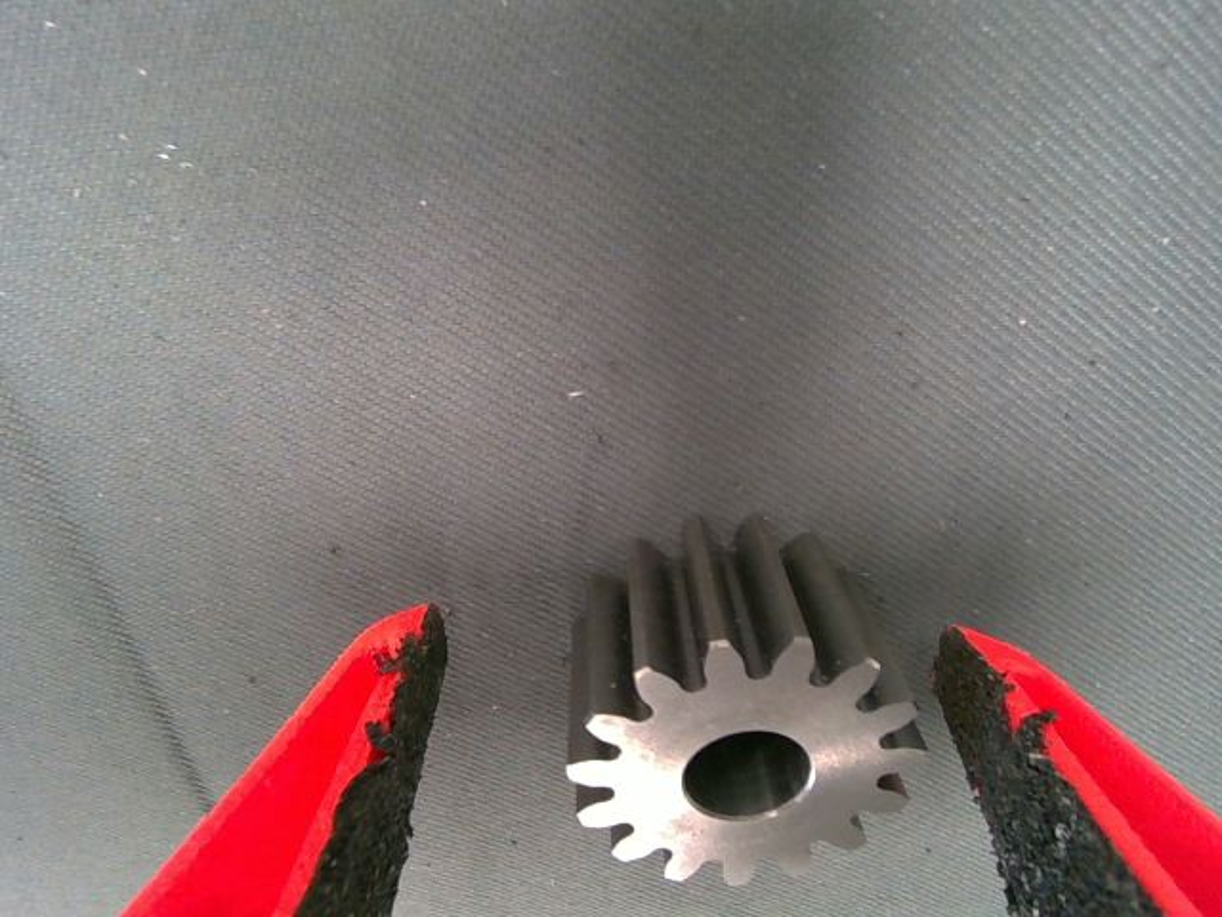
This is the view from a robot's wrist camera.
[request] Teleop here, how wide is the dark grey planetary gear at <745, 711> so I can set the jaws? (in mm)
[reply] 38
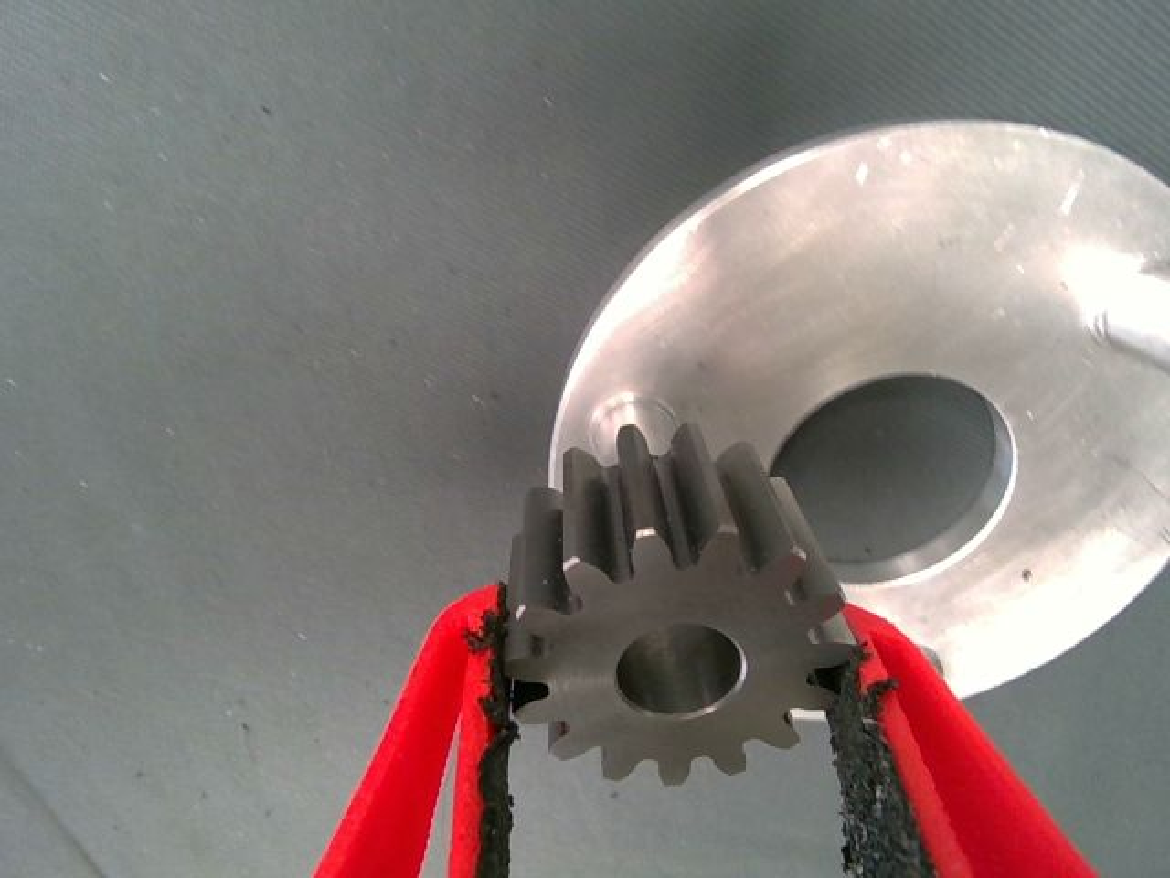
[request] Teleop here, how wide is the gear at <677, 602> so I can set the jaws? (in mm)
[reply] 38
